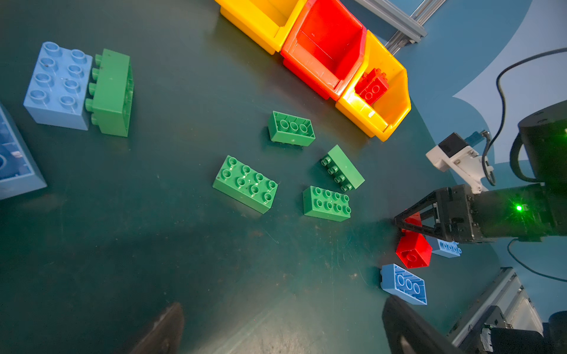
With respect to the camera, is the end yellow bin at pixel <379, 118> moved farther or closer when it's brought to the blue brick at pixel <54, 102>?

Closer.

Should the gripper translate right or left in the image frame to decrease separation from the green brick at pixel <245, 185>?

Left.

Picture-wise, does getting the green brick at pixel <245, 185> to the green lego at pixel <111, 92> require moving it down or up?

Up.

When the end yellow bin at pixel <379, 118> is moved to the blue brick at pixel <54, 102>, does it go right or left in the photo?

Left.

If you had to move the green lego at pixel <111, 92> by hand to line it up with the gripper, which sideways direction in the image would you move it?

Right.

